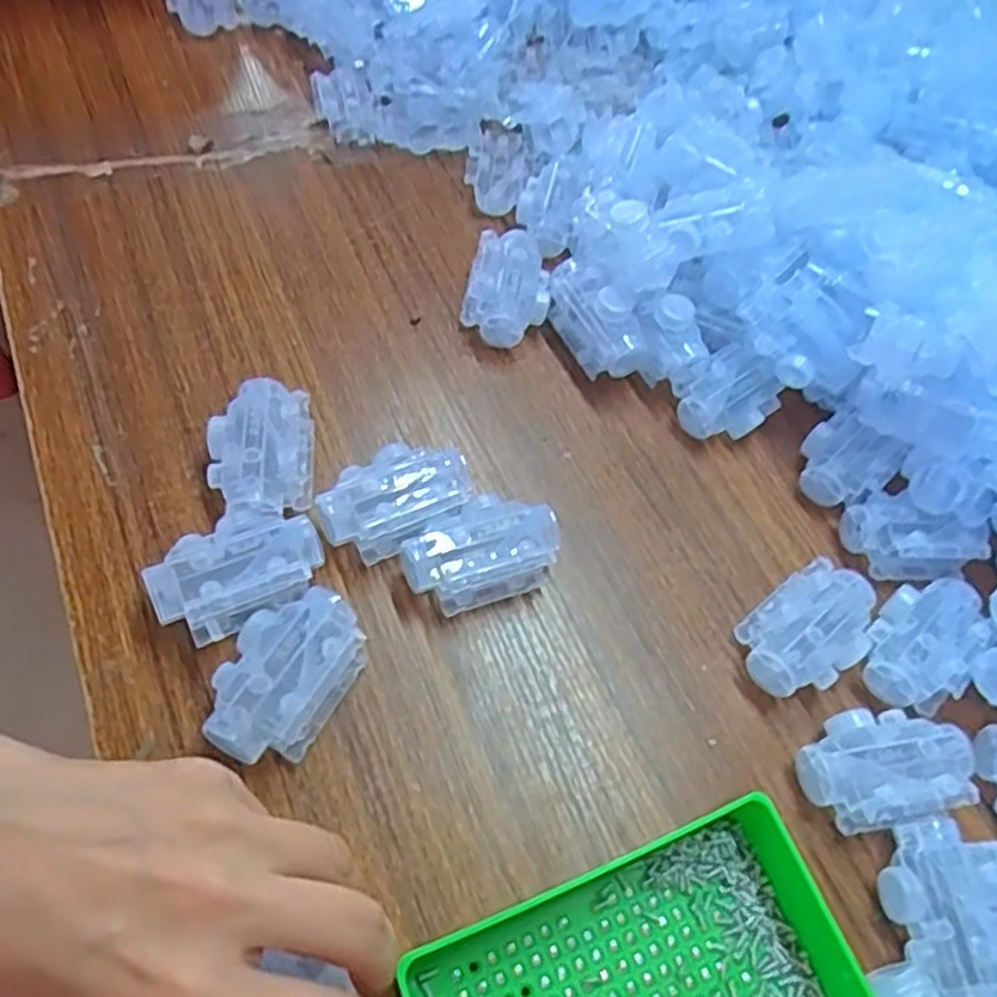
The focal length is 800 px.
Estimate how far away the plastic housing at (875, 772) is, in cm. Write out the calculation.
Opposite edges: (795, 772), (974, 772)
Real size: about 7.5 cm
Apparent size = 974 - 795 = 179 px
Depth = focal length * real size / apparent size = 800 * 7.5 / 179 = 33.5 cm
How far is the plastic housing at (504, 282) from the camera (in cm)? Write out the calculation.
Opposite edges: (510, 230), (509, 349)
Real size: about 6.8 cm
Apparent size = sqrt((510 - 509)^2 + (349 - 230)^2) = 119 px
Depth = focal length * real size / apparent size = 800 * 6.8 / 119 = 45.7 cm
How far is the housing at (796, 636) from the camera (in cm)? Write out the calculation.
Opposite edges: (752, 680), (867, 580)
Real size: about 7.0 cm
Apparent size = sqrt((867 - 752)^2 + (680 - 580)^2) = 152 px
Depth = focal length * real size / apparent size = 800 * 7.0 / 152 = 36.8 cm
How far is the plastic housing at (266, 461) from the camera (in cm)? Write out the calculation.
Opposite edges: (260, 378), (260, 520)
Real size: about 6.5 cm
Apparent size = 520 - 378 = 142 px
Depth = focal length * real size / apparent size = 800 * 6.5 / 142 = 36.6 cm
